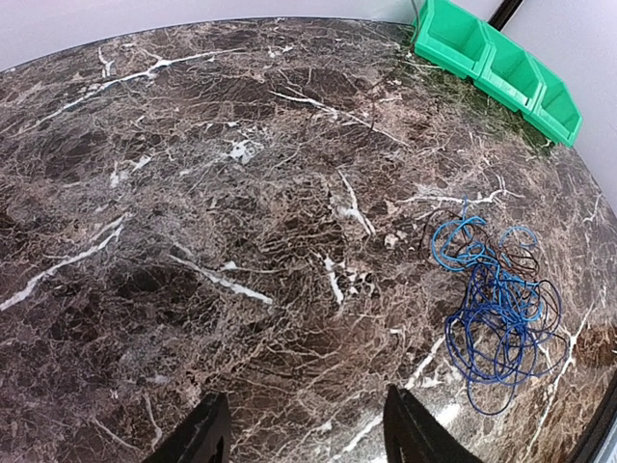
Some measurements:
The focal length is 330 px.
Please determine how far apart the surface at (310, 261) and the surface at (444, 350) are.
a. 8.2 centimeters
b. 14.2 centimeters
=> b
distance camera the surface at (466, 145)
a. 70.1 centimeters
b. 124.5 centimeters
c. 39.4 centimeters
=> c
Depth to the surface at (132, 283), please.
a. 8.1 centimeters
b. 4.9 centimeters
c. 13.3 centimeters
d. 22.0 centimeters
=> d
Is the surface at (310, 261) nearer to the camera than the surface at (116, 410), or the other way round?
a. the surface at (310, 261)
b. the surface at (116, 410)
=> b
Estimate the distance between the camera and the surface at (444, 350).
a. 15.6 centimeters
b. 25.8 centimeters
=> b
